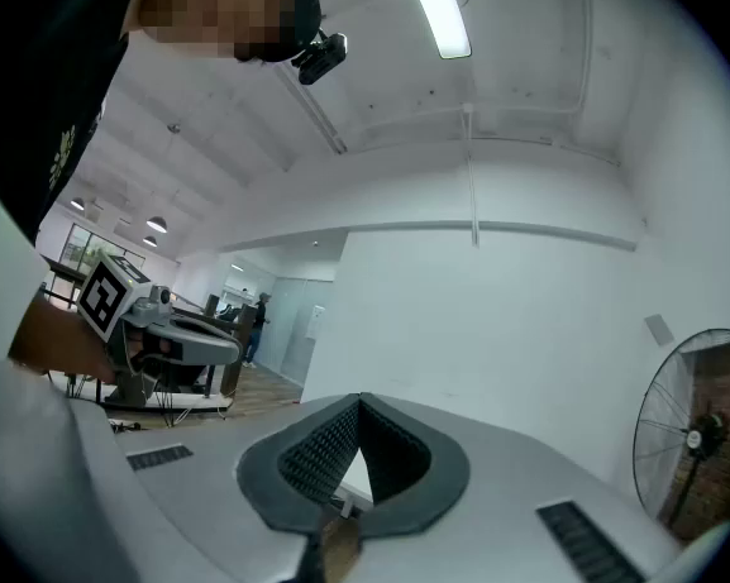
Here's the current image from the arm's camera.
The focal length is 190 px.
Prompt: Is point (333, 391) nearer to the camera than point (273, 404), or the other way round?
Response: point (333, 391)

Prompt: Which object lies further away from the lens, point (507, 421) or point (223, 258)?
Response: point (223, 258)

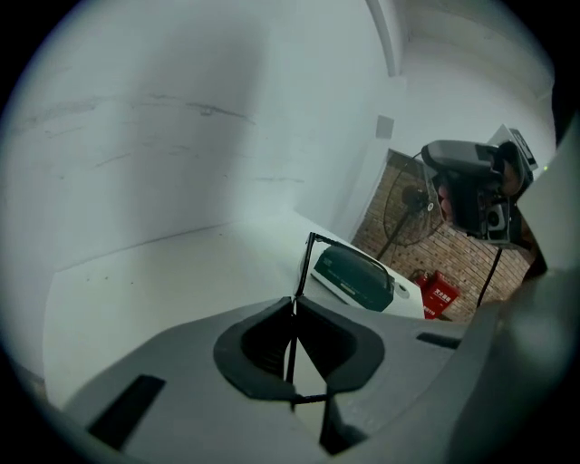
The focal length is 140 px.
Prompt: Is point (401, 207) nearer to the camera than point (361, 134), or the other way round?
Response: point (361, 134)

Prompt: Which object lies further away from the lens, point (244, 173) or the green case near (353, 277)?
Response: point (244, 173)

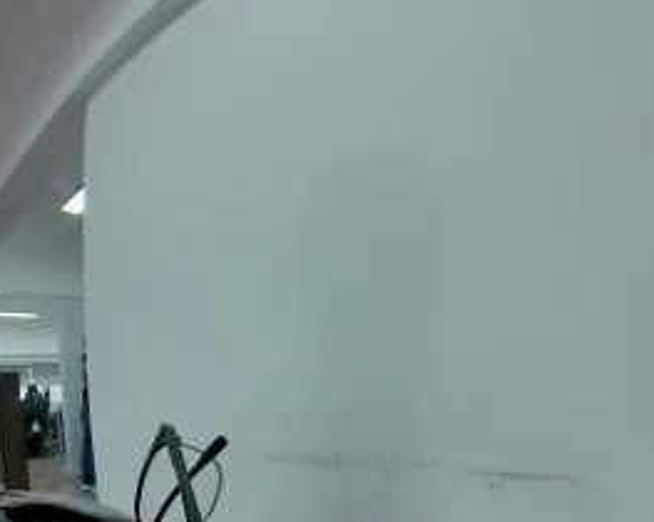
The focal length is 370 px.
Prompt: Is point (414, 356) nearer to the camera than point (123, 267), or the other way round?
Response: point (414, 356)

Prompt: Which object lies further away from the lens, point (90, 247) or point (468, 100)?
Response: point (90, 247)

